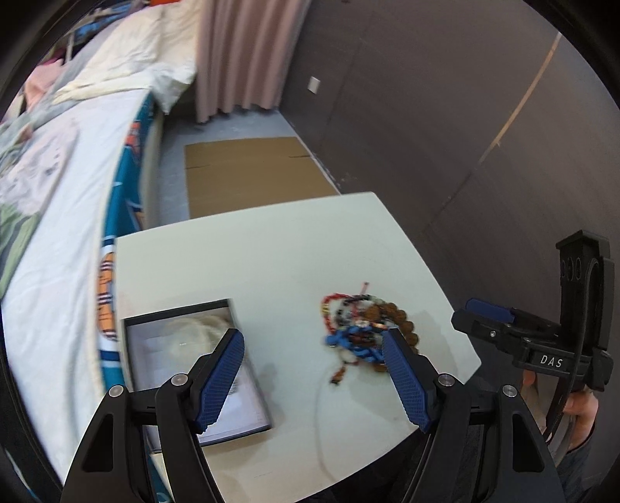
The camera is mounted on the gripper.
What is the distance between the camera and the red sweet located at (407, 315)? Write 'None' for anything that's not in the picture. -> None
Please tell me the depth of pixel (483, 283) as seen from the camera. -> 58.1 centimeters
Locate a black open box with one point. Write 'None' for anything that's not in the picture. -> (152, 369)
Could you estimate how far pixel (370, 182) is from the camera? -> 93.2 centimeters
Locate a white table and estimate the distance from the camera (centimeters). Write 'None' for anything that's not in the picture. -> (271, 252), 30.5 centimeters
